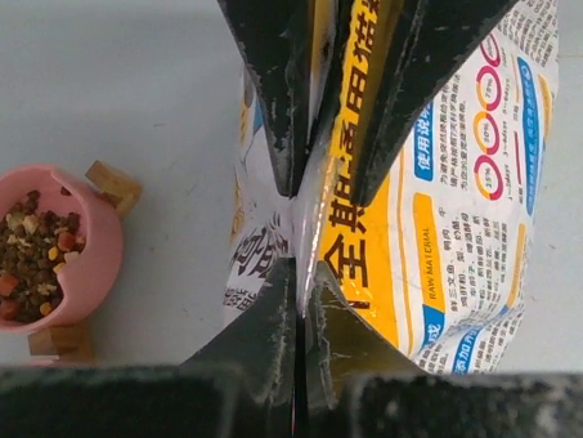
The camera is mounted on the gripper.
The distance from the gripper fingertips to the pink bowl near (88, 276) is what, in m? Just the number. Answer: 0.297
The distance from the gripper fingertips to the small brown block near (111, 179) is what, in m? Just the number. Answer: 0.315
